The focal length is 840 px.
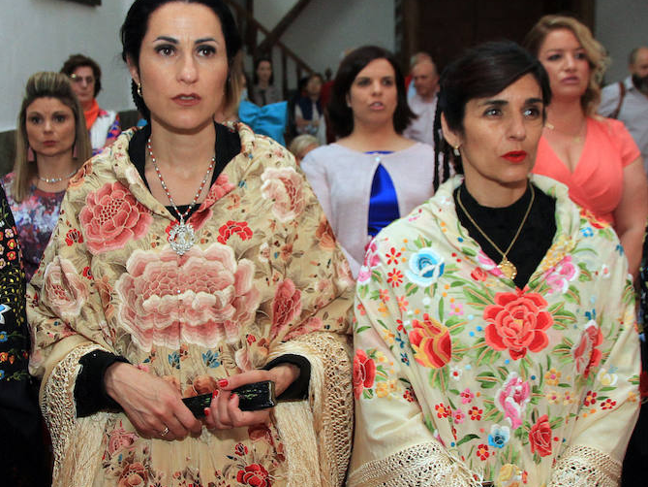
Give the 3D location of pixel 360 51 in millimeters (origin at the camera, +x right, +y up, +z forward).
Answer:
(157, 819, 3618)

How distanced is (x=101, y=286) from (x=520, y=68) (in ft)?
3.60

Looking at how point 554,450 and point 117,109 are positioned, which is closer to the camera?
point 554,450

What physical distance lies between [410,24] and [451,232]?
11.9 m

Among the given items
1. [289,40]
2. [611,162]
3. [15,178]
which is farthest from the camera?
[289,40]

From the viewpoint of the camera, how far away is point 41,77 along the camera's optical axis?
3.56 meters

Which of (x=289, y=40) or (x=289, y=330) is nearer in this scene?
(x=289, y=330)

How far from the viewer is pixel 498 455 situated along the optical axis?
183 cm

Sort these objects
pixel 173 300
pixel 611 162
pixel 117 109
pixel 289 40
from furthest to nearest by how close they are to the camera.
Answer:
1. pixel 289 40
2. pixel 117 109
3. pixel 611 162
4. pixel 173 300

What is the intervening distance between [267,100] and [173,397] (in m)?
10.9

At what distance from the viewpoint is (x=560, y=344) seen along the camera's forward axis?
6.02 ft

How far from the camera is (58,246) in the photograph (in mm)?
1912

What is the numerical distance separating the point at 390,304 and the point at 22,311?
821mm

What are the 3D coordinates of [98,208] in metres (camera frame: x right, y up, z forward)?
(-0.51, 0.08, 1.89)

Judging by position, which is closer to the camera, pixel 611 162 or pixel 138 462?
pixel 138 462

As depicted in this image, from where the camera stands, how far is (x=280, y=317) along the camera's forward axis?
1899mm

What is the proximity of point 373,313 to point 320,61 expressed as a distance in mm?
13649

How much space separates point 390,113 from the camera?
11.6 ft

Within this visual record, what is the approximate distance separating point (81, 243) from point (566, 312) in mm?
1084

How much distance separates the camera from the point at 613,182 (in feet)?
9.68

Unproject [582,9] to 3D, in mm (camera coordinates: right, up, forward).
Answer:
(3972, 3596, 13057)

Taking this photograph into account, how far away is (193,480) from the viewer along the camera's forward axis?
1.82 m

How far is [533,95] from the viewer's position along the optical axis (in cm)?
200
